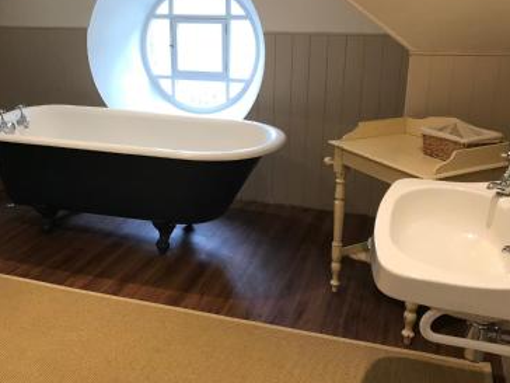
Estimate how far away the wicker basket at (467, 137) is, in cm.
233.0
